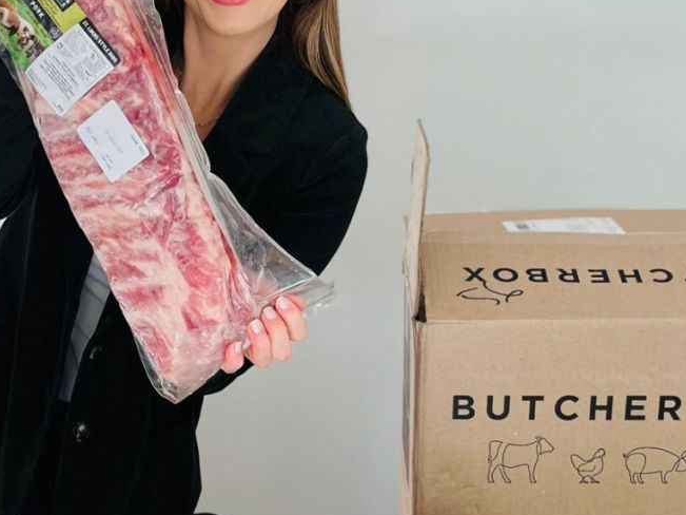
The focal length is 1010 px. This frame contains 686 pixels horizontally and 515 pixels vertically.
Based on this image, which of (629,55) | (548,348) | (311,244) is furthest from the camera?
(629,55)

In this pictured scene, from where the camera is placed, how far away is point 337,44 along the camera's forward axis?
3.77 ft

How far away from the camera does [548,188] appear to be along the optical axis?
68.4 inches

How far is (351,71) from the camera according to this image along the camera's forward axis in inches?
66.0

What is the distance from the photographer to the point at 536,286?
2.84ft

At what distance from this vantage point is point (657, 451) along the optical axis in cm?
87

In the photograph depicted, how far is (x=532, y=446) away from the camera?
0.86 metres

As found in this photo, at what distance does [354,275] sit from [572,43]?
54 centimetres

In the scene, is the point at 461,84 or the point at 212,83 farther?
the point at 461,84

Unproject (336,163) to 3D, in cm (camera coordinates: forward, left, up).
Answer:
(107, 1, 10)

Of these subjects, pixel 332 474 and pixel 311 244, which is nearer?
pixel 311 244

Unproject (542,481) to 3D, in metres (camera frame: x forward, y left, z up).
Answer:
(0.87, -0.17, -0.19)

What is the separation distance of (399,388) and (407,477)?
2.95 feet

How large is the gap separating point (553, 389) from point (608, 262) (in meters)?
0.13

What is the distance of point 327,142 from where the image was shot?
107 cm

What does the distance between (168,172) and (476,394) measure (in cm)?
32

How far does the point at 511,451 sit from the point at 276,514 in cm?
119

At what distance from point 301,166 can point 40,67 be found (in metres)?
0.32

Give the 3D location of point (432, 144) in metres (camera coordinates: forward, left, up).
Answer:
(1.72, -0.15, 0.19)

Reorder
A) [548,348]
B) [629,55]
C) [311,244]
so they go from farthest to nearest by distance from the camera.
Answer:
[629,55] > [311,244] > [548,348]

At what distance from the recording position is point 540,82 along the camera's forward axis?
167 cm

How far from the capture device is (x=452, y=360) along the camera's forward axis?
2.76 ft

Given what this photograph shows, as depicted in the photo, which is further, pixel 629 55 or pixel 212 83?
pixel 629 55
